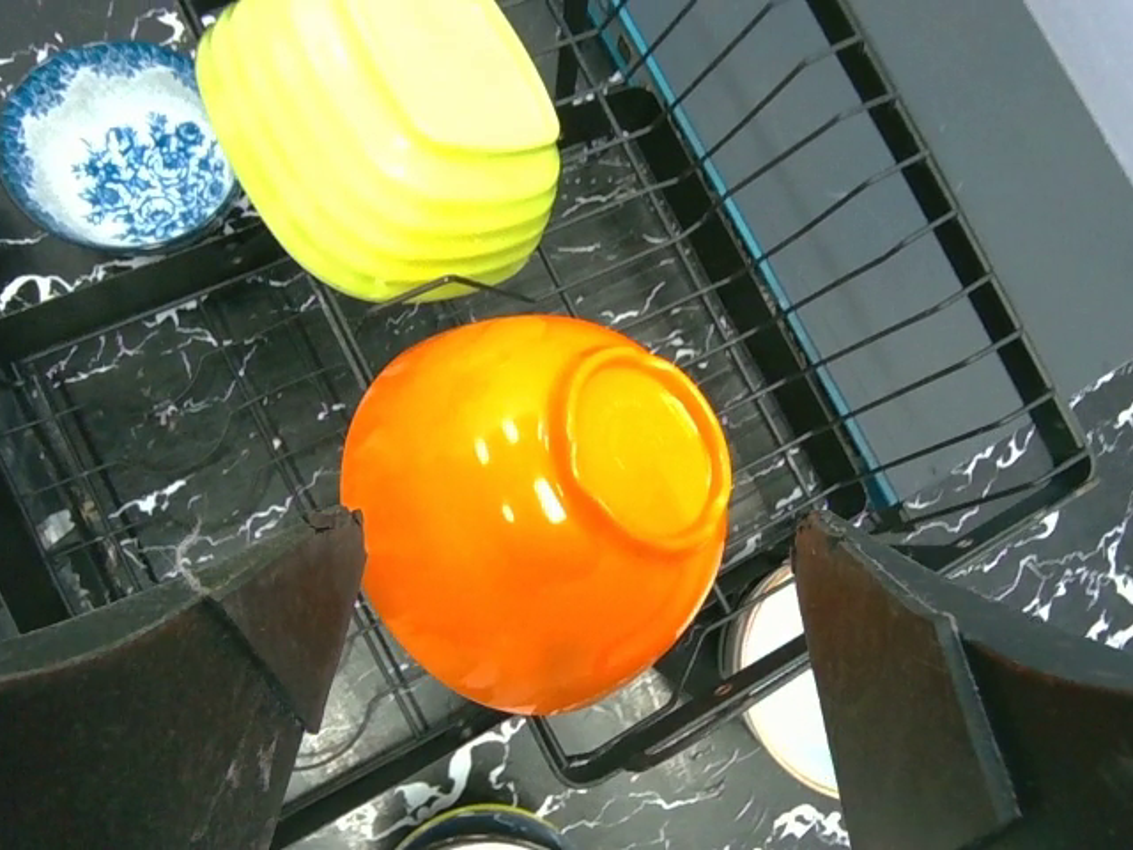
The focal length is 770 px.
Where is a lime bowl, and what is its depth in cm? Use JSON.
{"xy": [395, 144], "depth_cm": 19.6}
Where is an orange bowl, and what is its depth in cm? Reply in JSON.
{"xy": [535, 505], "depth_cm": 17.5}
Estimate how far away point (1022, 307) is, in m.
0.50
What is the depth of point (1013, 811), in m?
0.07
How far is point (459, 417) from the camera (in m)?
0.18
